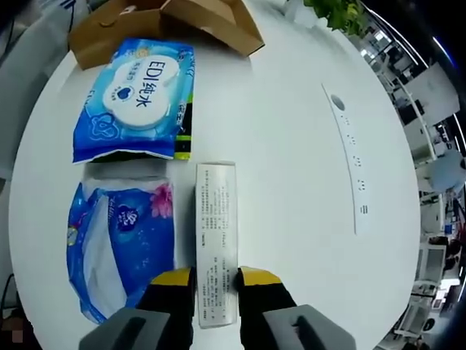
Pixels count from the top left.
Judging by the image, how wide do you think the long white printed carton at (216,228) is (centimeters)? Round it. Say it as you would aloud.
=> three centimetres
Depth of the long white printed carton at (216,228) from the viewer (centimeters)? Round it. Say it as you would aloud.
=> eleven centimetres
Can you estimate how wide the slim white carton at (216,245) actually is (centimeters)? Round it. Say it as you would aloud.
=> three centimetres
How much distance separates the camera from the tissue pack at (121,245) (centimeters)? Round it. Say it as you would aloud.
=> ten centimetres
